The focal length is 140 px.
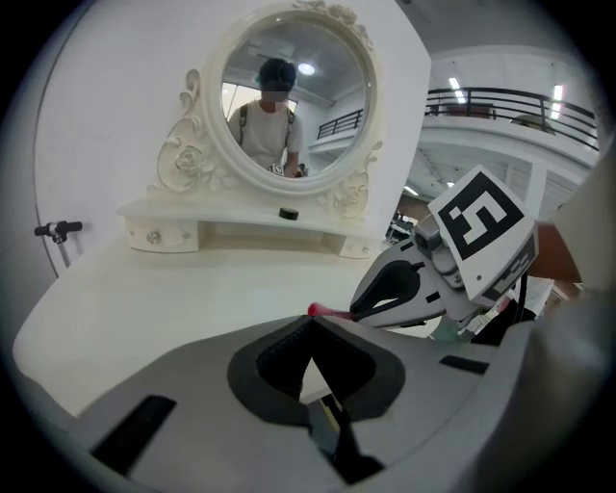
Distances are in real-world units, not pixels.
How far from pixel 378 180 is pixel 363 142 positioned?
0.607 ft

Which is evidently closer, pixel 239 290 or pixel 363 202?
pixel 239 290

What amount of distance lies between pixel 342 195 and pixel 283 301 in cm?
39.3

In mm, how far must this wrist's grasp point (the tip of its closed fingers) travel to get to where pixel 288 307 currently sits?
131

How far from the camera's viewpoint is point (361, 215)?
55.3 cm

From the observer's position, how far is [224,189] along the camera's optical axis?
0.331m

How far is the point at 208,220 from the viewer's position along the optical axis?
243 mm

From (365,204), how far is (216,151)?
515 millimetres

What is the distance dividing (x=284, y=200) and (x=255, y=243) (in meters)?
0.148

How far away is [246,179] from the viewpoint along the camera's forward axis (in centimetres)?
33.4

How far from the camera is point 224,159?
0.290 meters

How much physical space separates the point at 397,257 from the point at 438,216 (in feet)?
0.222

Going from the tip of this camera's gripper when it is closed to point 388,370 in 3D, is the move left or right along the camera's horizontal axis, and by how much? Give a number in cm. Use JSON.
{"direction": "right", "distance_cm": 2.2}

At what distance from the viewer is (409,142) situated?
0.550 meters

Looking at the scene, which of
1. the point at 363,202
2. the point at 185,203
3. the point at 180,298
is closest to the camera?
the point at 180,298

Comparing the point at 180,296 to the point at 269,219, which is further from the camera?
the point at 269,219

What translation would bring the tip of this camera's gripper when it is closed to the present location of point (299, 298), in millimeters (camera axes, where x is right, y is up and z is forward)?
(-25, -45, 138)

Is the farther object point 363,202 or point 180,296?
point 363,202

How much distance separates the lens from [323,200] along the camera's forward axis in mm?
466

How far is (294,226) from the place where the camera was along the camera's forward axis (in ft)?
1.106

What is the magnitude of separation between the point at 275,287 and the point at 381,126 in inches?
23.72

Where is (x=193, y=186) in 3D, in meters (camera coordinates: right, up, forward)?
(-0.285, 0.141, 0.290)

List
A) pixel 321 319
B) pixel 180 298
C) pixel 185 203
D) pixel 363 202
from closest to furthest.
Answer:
1. pixel 321 319
2. pixel 180 298
3. pixel 185 203
4. pixel 363 202

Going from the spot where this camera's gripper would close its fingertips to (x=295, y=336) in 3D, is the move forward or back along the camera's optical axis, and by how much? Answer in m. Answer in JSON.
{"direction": "back", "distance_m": 0.029}

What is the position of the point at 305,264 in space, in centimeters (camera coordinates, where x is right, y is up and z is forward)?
(-1.0, -5.2, 36.1)

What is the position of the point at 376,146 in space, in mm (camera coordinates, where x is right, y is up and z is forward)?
(238, 342, 430)

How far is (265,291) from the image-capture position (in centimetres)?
24.1
